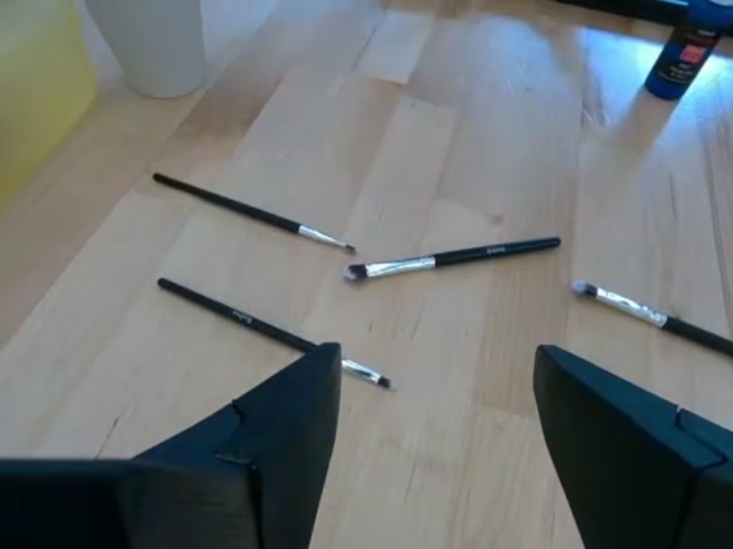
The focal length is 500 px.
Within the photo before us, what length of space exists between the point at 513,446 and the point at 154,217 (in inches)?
9.62

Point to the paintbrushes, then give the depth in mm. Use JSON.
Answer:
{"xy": [455, 261], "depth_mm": 293}

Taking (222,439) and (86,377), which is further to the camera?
(86,377)

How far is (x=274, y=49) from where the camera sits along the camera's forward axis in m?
0.414

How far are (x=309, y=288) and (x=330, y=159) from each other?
10.6 centimetres

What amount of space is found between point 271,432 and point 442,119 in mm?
343

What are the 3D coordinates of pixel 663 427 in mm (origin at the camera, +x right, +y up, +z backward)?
(41, -21, -66)

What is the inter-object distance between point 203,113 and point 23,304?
0.176m

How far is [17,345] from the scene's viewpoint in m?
0.258

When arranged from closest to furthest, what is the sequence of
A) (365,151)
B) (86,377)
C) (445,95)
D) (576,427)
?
(576,427) < (86,377) < (365,151) < (445,95)

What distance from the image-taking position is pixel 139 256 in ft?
0.955

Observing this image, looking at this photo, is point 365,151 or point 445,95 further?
point 445,95

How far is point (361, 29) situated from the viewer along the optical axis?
0.438m

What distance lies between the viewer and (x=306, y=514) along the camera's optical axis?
8.1cm

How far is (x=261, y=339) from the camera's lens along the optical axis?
264 mm

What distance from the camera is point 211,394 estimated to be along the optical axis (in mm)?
246

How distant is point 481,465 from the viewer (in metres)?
0.230

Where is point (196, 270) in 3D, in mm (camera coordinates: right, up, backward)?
(-97, 2, -287)
